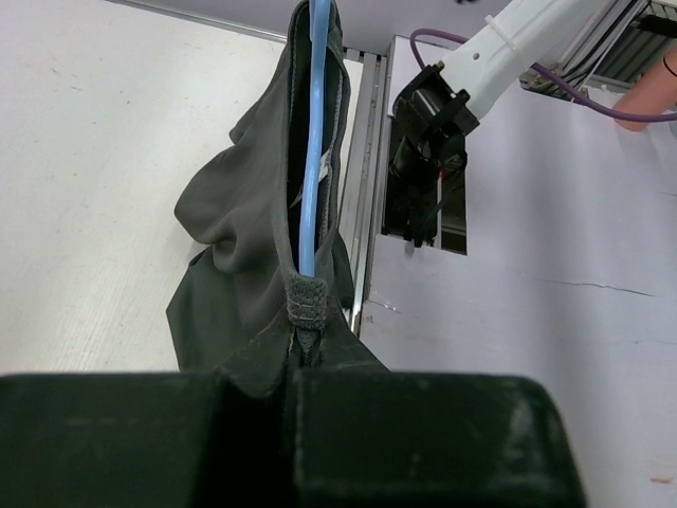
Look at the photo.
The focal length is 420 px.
In terms of distance to the camera, between the point at (62,432) and the point at (401,112) the larger belongs to the point at (401,112).
From the lens, the point at (246,366) is about 3.3 in away.
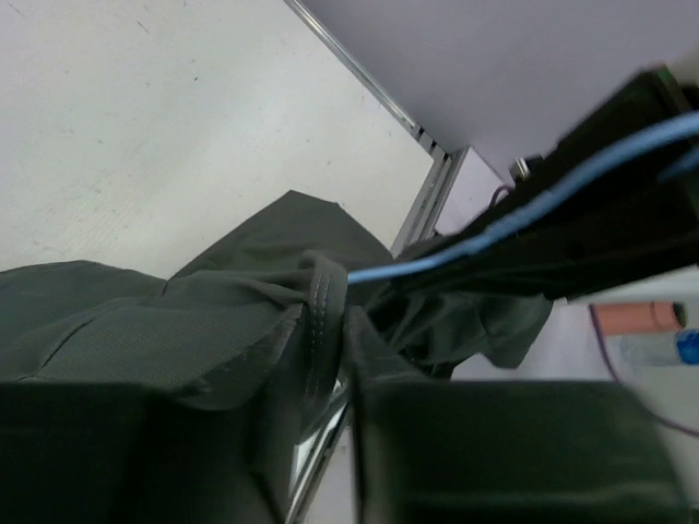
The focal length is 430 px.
In terms of distance to the camera, between the point at (200,202) and the point at (401,194) the larger belongs to the point at (401,194).
From the lens, the point at (508,154) is about 27.0 in away.
